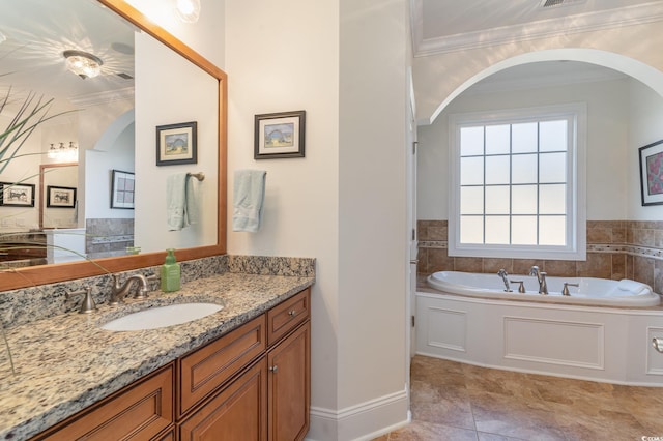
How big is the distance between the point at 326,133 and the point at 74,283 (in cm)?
125

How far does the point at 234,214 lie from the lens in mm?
1622

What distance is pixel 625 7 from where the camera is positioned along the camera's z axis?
7.33 ft

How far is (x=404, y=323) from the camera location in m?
1.79

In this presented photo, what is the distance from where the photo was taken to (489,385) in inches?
87.0

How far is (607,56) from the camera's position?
2.36 meters

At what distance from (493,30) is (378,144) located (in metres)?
1.77

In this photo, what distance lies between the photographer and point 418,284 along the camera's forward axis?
9.98ft

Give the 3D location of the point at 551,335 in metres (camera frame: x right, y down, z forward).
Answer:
(1.74, 0.91, 2.35)

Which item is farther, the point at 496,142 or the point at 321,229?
the point at 496,142

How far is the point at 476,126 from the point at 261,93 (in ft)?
9.14

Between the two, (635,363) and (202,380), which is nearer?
(202,380)

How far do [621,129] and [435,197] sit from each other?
194 cm

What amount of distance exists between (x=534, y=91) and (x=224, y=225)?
3.58 meters

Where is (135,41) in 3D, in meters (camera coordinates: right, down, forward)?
(-0.86, -0.78, 1.30)

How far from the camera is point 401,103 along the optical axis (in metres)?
1.77

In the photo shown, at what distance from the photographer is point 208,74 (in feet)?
5.51

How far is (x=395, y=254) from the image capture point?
1.76 metres

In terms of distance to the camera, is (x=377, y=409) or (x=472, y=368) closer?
(x=377, y=409)

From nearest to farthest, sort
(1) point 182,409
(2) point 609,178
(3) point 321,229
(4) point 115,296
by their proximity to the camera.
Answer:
(1) point 182,409 → (4) point 115,296 → (3) point 321,229 → (2) point 609,178

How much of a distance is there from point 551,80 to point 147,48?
3.79 meters

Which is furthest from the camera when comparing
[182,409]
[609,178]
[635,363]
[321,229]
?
[609,178]

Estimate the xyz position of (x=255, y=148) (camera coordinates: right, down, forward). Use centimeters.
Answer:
(-44, -42, 173)
